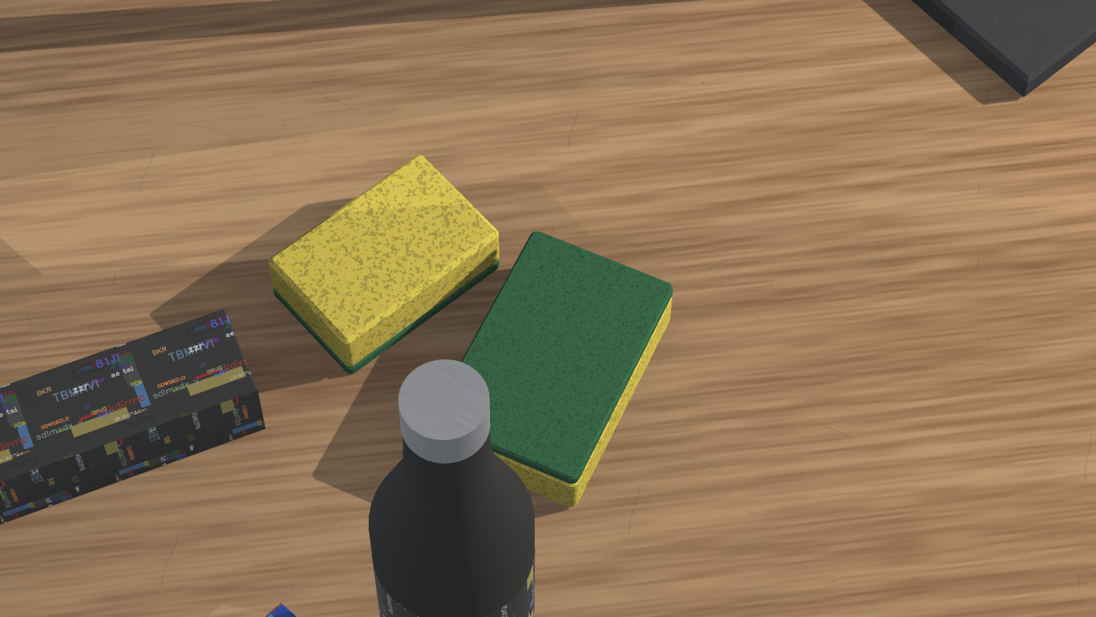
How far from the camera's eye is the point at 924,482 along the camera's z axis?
3.486 feet

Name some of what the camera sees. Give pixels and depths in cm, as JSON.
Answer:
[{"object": "sponge", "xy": [564, 359], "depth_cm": 105.8}]

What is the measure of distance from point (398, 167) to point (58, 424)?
20.6cm

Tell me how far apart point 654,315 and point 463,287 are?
91 millimetres

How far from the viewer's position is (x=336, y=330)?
1.06 meters

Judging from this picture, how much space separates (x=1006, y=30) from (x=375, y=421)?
0.35m

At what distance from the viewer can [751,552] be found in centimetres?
104.6

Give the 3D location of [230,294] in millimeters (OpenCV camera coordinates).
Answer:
(-141, -6, 1107)

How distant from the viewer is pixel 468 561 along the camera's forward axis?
0.88 meters

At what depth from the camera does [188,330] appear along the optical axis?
105.5 cm

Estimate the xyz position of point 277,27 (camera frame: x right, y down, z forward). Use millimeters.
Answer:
(-128, -133, 1180)

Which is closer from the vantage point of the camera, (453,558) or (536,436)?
(453,558)

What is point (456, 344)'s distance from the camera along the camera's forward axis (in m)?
1.09

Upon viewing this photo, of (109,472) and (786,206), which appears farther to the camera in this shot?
(786,206)

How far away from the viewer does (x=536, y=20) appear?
1183 millimetres

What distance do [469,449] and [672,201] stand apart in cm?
33.3

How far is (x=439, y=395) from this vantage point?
821 mm

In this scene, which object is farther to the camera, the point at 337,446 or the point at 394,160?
the point at 394,160
